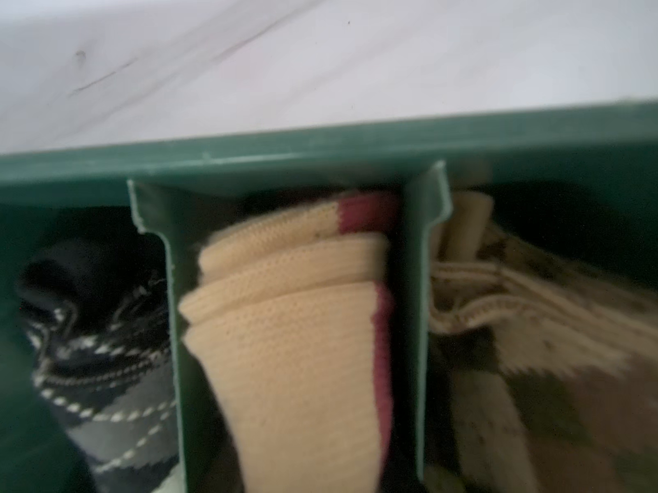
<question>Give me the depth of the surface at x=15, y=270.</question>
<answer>7.7 centimeters or so.</answer>
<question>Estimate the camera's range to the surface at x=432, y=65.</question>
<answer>About 12.1 centimeters.</answer>
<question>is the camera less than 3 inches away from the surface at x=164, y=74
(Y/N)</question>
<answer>N</answer>
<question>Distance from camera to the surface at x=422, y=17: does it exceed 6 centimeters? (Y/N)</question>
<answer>Y</answer>
